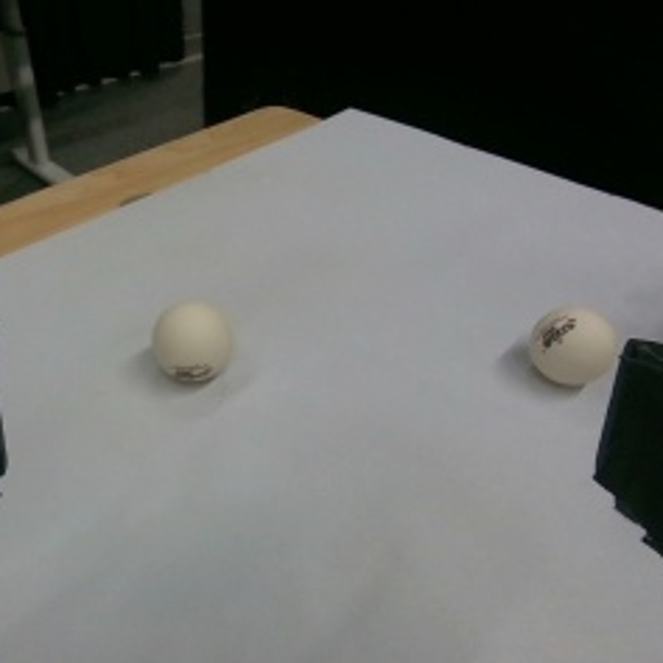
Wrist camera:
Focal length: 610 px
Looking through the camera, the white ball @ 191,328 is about 11.4 inches away.
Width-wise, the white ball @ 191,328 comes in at 1.5 inches.
